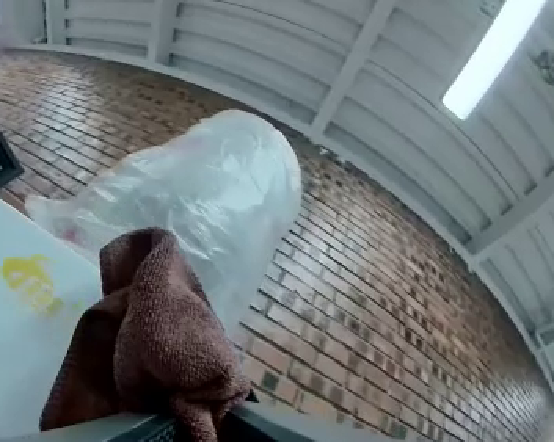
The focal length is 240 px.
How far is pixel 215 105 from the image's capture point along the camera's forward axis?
142.5 centimetres

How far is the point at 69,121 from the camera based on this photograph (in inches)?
33.10

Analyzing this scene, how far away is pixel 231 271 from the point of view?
0.811ft

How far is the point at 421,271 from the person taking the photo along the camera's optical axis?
3.893 feet

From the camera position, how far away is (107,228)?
186 mm

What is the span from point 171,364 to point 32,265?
11.0 centimetres

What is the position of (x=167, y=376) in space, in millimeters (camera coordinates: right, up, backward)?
(-39, -58, -69)

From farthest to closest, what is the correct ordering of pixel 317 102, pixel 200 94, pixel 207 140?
pixel 317 102 > pixel 200 94 > pixel 207 140

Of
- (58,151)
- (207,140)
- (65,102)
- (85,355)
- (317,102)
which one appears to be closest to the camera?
(85,355)

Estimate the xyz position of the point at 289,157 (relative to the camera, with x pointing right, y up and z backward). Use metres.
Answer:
(0.024, 0.112, -0.438)

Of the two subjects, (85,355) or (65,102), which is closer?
(85,355)

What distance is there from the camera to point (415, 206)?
173.2cm

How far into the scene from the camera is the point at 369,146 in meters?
1.97

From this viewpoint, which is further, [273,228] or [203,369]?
[273,228]

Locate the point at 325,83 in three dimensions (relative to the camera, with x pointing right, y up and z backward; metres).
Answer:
(0.400, 1.043, -1.827)

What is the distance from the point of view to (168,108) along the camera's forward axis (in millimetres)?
1194

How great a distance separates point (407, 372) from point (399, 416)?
0.535 ft

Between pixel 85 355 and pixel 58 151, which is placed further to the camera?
pixel 58 151

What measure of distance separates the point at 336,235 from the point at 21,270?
1.00 meters

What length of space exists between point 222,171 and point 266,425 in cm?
26.7

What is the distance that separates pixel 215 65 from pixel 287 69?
61.9cm

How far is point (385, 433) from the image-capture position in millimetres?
531

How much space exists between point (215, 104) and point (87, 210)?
4.779 feet
